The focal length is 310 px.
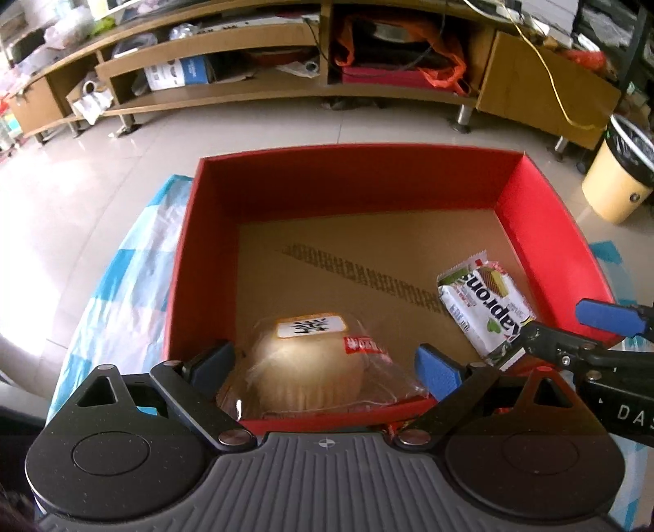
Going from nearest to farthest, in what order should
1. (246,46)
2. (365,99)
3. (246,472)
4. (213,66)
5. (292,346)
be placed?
(246,472), (292,346), (246,46), (213,66), (365,99)

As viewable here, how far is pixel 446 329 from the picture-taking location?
0.207 meters

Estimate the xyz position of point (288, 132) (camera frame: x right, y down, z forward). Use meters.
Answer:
(-0.104, -0.399, 0.778)

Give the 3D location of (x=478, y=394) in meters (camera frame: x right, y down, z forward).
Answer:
(0.043, 0.033, 0.075)

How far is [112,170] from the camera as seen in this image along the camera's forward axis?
0.752 meters

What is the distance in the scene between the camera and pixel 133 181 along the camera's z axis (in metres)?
0.712

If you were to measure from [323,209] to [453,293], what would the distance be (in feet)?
0.416

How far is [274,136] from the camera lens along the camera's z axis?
0.771 metres

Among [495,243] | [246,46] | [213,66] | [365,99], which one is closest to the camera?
[495,243]

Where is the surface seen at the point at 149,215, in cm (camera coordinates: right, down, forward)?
(-17.9, -6.3, 27.0)

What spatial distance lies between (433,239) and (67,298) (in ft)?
2.474

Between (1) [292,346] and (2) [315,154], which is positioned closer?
(1) [292,346]

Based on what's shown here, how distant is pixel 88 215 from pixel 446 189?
882mm

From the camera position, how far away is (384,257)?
241 millimetres

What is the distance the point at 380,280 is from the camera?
0.229 m

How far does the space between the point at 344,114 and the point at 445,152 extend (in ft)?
2.336

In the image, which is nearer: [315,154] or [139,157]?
[315,154]

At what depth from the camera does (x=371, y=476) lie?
0.048m

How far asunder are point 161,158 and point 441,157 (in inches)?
32.10

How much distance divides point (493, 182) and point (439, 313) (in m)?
0.146

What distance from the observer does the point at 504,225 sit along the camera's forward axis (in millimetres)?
261

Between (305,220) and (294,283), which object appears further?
(305,220)

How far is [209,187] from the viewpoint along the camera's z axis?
0.207 metres
